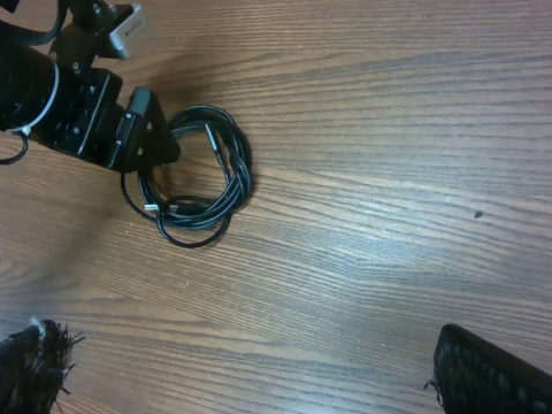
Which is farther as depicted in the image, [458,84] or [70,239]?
[70,239]

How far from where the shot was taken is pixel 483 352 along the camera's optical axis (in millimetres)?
79

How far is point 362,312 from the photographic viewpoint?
0.33 metres

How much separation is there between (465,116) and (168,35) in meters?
0.34

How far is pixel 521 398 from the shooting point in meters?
0.07

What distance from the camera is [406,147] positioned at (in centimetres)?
33.8

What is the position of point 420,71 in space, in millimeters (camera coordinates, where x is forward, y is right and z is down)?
(342, 130, -122)

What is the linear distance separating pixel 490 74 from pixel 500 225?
12.9 cm

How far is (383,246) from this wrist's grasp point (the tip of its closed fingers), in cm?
25.8

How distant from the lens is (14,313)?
17.98 inches

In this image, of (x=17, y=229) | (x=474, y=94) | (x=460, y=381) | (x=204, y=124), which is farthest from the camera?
(x=17, y=229)

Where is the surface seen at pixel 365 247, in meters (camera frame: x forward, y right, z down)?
(0.338, 0.079, 0.036)

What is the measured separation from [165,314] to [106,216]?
0.452ft

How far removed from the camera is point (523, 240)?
0.990 ft

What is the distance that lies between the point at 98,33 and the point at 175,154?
0.381 ft

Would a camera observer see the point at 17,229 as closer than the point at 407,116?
No

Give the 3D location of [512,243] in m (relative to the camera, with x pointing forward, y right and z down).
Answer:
(0.304, 0.187, 0.029)

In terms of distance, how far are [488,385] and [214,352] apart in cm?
32.8

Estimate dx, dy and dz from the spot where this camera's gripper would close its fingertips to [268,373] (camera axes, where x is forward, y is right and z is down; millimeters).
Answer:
(255, -2, 122)

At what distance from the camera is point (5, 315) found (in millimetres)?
461

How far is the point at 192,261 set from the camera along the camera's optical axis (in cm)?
38.8

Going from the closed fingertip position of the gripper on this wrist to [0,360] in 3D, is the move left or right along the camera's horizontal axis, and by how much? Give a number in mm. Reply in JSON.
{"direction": "left", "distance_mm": 47}

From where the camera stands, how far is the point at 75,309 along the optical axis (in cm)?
42.7

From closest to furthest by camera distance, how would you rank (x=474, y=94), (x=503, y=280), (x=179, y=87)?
(x=503, y=280), (x=474, y=94), (x=179, y=87)

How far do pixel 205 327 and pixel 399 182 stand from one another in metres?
0.23

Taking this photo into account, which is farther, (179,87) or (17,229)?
(17,229)

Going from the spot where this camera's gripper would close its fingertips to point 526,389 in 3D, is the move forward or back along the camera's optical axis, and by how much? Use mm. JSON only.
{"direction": "back", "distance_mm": 27}
